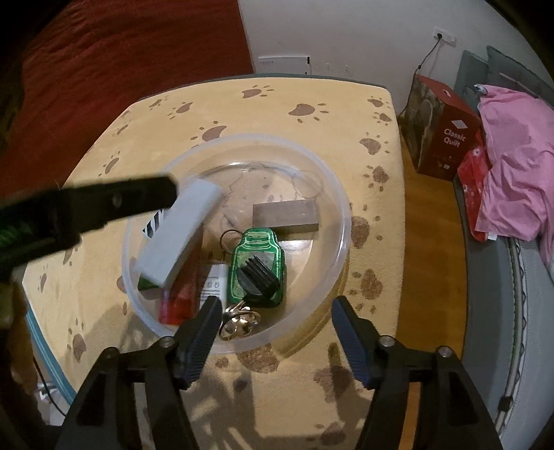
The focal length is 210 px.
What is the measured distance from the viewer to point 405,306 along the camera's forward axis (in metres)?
0.755

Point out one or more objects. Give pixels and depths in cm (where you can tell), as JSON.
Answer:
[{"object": "keys", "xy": [239, 321], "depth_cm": 15.0}, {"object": "red box", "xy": [446, 138], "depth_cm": 78.3}, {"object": "grey block", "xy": [180, 231], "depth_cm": 14.0}, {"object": "clear bowl", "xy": [340, 222]}, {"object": "paw-print desk", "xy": [277, 114], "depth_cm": 28.5}, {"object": "green jar-shaped tag", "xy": [258, 267], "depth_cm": 15.0}]

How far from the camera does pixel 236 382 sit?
0.147m

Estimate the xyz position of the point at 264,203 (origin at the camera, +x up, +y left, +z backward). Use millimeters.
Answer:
(38, 13, -197)

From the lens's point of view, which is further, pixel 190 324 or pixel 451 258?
pixel 451 258

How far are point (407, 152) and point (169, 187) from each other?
1.517 meters

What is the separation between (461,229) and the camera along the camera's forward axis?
85.7 cm

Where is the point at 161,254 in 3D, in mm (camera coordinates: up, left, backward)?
(-7, 81, -133)

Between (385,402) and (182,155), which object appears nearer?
(385,402)

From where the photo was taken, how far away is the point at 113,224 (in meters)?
0.241

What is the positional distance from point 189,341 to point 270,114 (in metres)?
0.323

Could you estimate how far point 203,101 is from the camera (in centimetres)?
34.9

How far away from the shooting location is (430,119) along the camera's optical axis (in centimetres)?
79.8

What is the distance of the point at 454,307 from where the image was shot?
0.699 meters

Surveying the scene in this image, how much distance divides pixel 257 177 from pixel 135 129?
38.6 centimetres

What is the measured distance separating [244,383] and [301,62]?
176.7 centimetres

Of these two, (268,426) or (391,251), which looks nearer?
(268,426)

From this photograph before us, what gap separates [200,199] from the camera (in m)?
0.151
